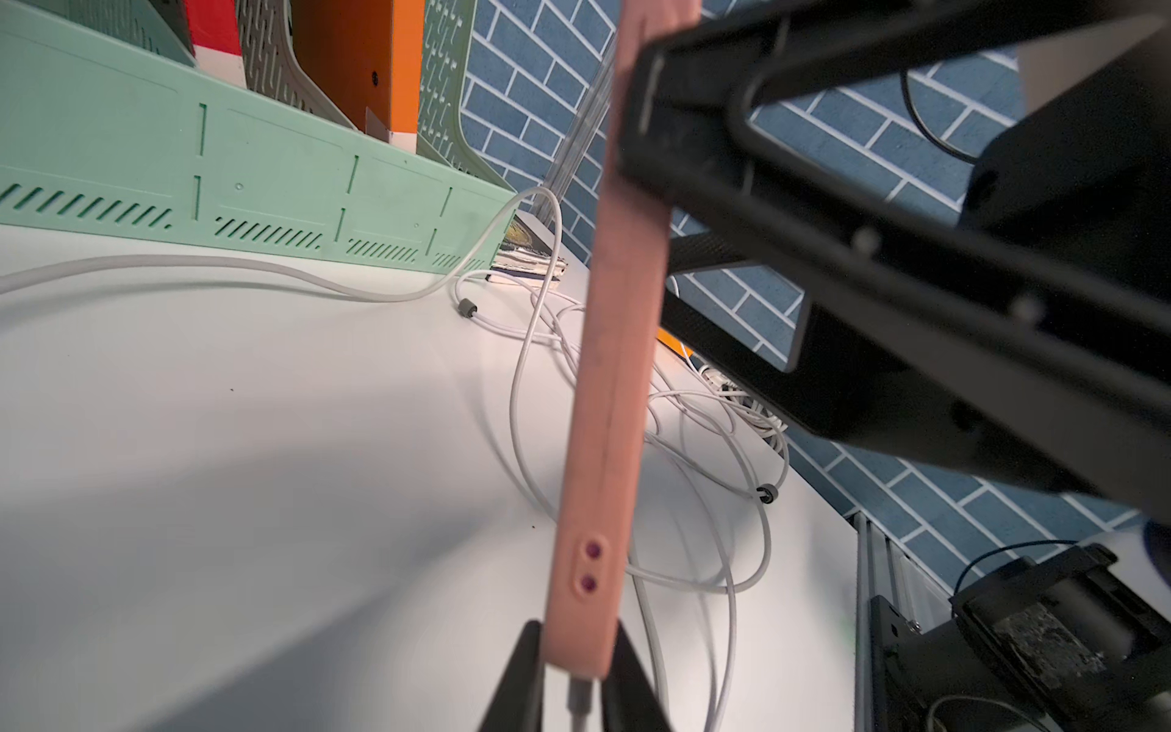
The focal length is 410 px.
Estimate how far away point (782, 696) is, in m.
0.25
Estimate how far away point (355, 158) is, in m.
0.26
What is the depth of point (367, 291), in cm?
28.8
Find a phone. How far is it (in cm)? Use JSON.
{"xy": [625, 355], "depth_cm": 6.8}
